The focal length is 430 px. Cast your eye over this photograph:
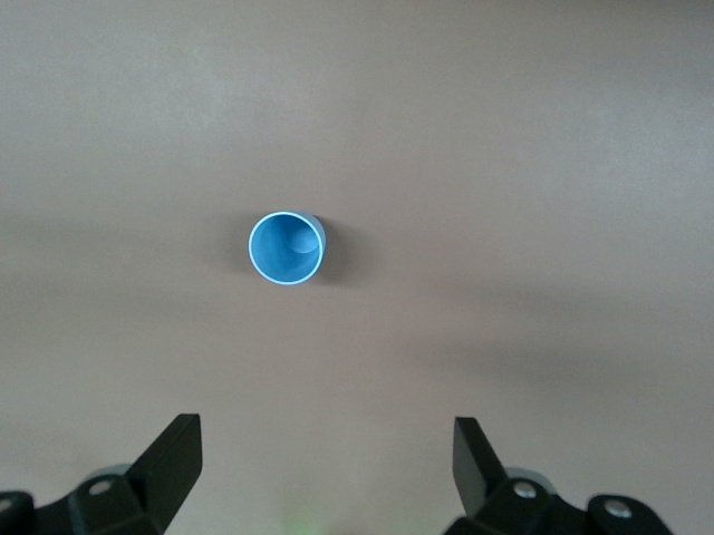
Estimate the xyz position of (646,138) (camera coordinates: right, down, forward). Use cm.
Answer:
(34.0, -15.5, 50.7)

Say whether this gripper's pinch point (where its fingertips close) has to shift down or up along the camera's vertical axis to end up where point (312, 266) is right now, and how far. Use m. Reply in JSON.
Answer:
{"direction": "up", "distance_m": 0.062}

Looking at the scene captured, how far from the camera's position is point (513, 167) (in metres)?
0.52

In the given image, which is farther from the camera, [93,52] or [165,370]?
[165,370]

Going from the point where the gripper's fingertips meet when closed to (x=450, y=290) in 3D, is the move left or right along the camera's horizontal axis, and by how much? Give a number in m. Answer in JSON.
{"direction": "right", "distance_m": 0.128}

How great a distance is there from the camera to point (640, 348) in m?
0.56

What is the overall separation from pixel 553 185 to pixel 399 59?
0.783 ft

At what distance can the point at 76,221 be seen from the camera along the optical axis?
56.2cm

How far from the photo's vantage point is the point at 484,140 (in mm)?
517

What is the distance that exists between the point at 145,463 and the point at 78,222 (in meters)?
0.56

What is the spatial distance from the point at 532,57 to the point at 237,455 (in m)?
0.66

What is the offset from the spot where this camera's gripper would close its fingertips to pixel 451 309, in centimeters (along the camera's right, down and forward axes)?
(13.0, -0.7, 40.2)

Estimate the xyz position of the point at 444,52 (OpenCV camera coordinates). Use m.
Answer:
(0.098, -0.251, 0.497)

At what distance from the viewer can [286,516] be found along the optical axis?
2.134 ft

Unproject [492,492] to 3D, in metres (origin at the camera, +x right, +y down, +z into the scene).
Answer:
(0.034, 0.057, 0.110)

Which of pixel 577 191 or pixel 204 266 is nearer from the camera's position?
pixel 577 191

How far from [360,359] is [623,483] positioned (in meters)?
0.42

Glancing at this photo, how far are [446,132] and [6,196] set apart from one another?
572 mm

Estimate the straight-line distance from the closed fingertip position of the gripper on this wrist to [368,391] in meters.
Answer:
0.45

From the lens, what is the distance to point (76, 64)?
20.40 inches

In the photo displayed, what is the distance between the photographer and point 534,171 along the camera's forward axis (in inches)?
20.54

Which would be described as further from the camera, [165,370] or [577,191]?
[165,370]

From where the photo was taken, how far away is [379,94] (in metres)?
0.51

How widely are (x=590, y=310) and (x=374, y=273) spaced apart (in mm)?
285

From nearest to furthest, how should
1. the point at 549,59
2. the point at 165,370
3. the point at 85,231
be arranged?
1. the point at 549,59
2. the point at 85,231
3. the point at 165,370

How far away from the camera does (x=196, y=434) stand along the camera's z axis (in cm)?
14.7

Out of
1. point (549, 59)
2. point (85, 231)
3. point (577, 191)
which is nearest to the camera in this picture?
point (549, 59)
